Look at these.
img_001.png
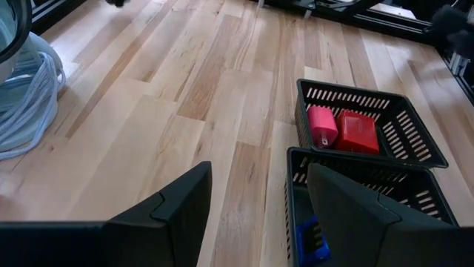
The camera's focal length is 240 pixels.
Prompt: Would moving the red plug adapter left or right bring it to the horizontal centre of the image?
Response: left

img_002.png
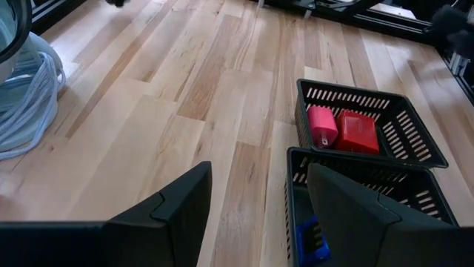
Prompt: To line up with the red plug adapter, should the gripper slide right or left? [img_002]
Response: right

